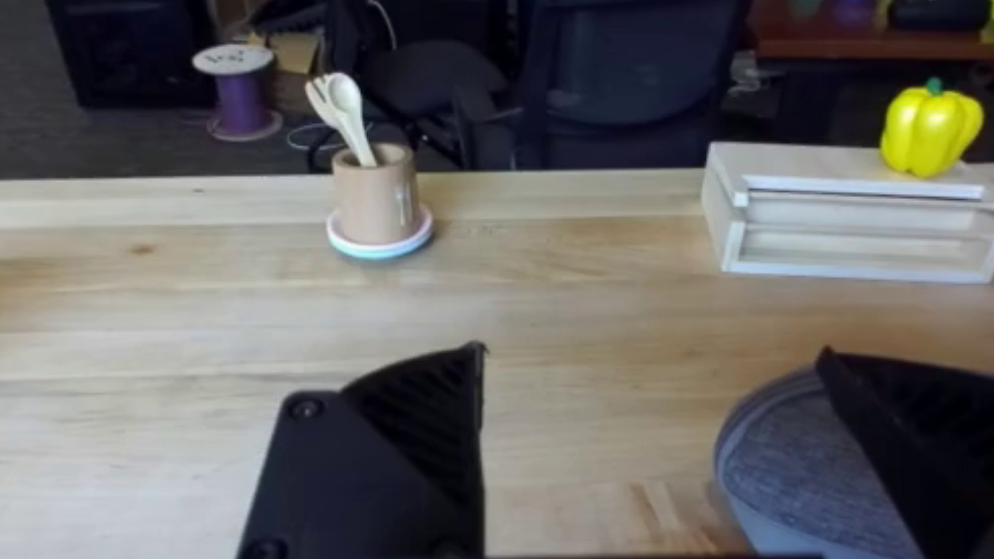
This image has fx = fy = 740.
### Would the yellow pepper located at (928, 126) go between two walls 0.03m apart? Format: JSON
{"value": false}

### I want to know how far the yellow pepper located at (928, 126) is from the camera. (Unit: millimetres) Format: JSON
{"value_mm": 506}

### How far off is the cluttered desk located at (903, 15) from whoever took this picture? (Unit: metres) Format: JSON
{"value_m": 1.328}

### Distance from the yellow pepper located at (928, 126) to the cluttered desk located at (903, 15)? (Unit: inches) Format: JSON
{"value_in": 39.8}

